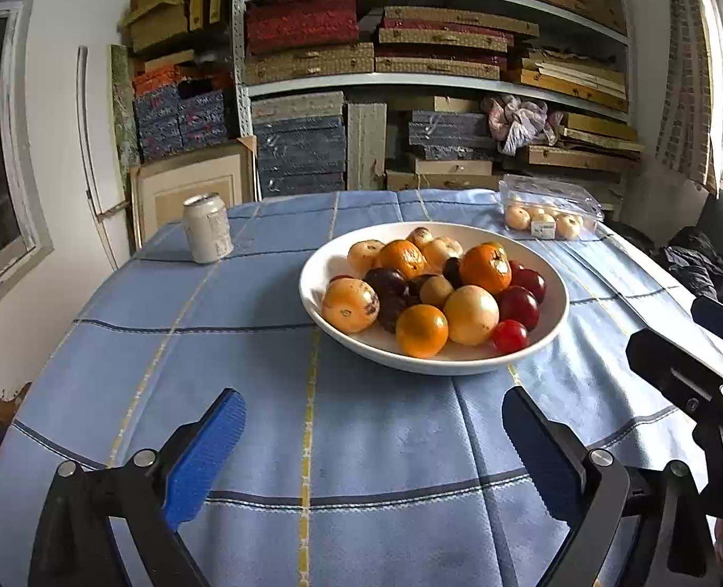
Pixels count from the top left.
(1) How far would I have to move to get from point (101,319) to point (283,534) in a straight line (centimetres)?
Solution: 33.1 cm.
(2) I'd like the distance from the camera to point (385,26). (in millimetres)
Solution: 955 mm.
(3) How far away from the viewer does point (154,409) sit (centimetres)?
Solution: 20.8 cm.
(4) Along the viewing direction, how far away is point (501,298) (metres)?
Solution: 0.244 m.
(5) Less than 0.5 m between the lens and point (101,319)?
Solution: Yes.
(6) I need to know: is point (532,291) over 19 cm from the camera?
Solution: Yes.
